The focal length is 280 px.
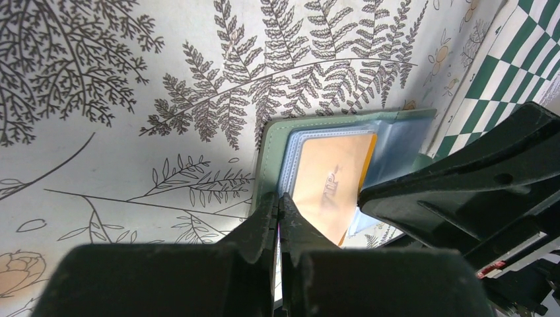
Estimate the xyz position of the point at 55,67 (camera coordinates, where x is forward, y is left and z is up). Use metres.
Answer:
(0.073, 0.059, 0.025)

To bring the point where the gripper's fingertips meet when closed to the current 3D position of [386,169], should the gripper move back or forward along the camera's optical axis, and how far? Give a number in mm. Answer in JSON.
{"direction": "forward", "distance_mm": 50}

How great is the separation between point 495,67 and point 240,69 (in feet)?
0.871

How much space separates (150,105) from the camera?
0.092m

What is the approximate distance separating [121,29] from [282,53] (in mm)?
57

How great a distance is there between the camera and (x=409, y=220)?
0.610ft

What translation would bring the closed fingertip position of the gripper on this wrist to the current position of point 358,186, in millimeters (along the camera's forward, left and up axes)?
(36, -52, 2)

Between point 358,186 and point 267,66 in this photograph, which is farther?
point 358,186

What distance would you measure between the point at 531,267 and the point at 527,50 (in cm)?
29.6

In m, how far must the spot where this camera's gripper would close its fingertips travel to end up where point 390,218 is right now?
0.083

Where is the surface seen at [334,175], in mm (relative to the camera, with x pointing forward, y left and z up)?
(166, -31, -8)

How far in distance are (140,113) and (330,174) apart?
105 mm

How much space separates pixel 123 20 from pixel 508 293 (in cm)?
52.5

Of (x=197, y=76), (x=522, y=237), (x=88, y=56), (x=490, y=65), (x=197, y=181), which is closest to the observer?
(x=88, y=56)

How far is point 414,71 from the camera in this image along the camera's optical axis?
0.585 feet

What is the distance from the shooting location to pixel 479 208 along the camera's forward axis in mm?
175

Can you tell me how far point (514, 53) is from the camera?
0.267m

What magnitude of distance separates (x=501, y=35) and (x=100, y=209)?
30.2 cm

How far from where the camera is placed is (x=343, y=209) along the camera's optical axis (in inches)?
7.35

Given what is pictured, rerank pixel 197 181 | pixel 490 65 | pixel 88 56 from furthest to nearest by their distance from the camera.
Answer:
pixel 490 65
pixel 197 181
pixel 88 56

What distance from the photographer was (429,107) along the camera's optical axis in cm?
21.6

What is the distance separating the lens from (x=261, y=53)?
10.7cm

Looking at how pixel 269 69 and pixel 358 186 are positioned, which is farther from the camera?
pixel 358 186

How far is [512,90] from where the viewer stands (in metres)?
0.323

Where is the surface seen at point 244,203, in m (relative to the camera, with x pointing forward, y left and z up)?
(0.142, 0.018, -0.021)

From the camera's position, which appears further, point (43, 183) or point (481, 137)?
point (481, 137)

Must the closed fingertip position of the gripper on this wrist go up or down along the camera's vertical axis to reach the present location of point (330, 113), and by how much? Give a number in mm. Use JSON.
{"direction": "up", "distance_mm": 44}
